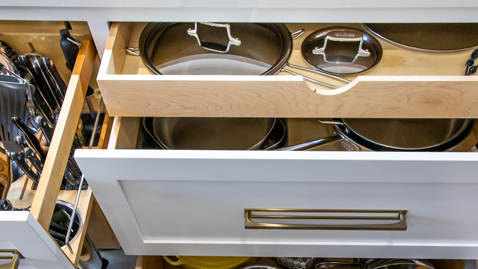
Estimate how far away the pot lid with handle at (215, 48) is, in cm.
88.7
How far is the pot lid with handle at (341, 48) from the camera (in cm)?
83.2
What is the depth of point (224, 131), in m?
0.950
